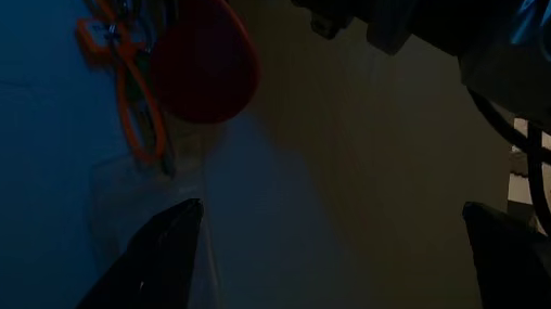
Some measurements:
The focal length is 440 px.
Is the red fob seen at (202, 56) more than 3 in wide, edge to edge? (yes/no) No.
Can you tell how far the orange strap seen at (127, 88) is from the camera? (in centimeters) Around 15.7 cm.
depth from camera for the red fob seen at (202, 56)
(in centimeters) Its depth is about 15.1 cm.
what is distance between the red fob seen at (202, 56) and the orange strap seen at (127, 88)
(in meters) Close to 0.031 m.
